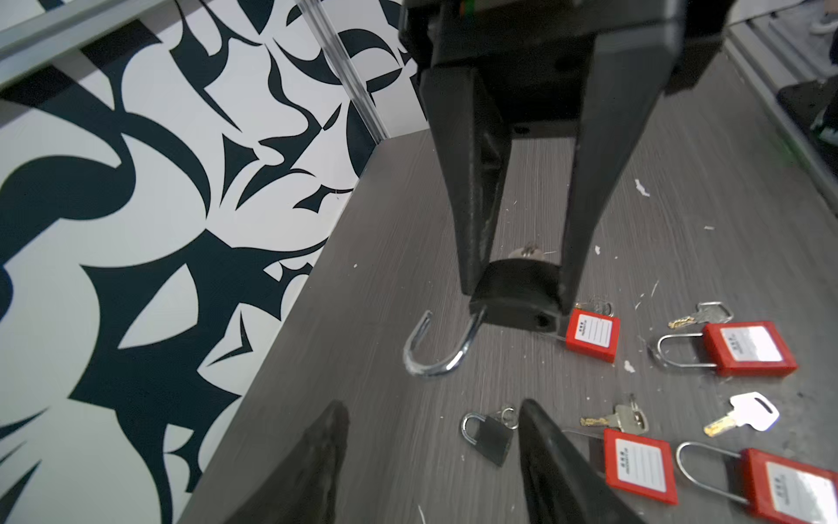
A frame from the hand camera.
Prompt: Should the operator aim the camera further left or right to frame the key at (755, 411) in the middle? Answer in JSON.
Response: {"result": "right"}

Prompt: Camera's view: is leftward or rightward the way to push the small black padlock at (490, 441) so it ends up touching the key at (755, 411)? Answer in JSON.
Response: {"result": "rightward"}

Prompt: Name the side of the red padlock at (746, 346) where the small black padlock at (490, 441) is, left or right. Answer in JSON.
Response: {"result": "left"}

